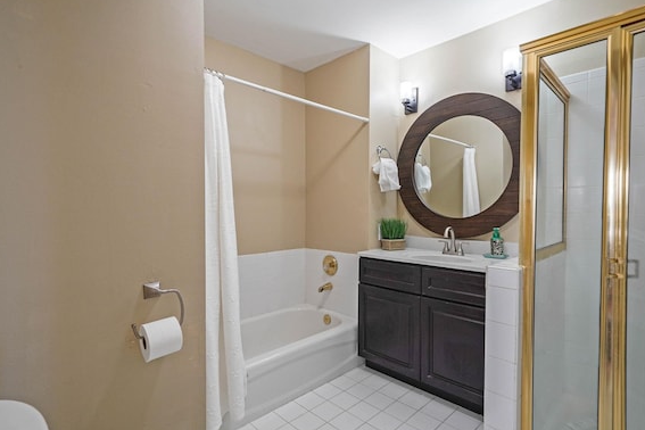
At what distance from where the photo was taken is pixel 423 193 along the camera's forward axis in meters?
2.67

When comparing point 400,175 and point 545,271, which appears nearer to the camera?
point 545,271

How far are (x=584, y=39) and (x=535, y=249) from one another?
3.16 ft

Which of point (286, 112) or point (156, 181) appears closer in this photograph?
point (156, 181)

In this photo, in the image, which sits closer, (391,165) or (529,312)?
(529,312)

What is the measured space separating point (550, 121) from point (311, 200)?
6.55 feet

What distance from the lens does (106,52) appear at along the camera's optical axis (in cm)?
117

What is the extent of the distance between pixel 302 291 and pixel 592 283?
2.21 metres

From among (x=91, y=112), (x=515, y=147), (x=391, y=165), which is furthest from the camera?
(x=391, y=165)

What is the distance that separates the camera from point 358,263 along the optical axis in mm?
2601

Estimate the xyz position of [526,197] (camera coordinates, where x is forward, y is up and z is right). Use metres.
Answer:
(1.55, 0.09, 0.99)

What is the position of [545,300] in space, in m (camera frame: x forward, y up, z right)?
(1.60, -0.43, 1.11)

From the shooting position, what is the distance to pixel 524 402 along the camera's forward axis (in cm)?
154

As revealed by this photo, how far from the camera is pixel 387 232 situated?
8.59 feet

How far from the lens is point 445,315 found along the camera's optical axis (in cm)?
203

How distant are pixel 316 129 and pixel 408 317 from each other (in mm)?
1817

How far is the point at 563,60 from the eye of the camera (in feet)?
4.95

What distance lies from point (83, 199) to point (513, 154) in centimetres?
240

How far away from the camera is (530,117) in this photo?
1536mm

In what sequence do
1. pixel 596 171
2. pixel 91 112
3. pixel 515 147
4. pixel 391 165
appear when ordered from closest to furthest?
pixel 91 112 < pixel 596 171 < pixel 515 147 < pixel 391 165

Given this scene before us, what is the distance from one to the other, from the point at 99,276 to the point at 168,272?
0.23 meters

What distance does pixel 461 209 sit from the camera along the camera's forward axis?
8.06ft

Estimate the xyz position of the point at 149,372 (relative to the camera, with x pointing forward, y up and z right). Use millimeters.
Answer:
(1303, -606, -662)
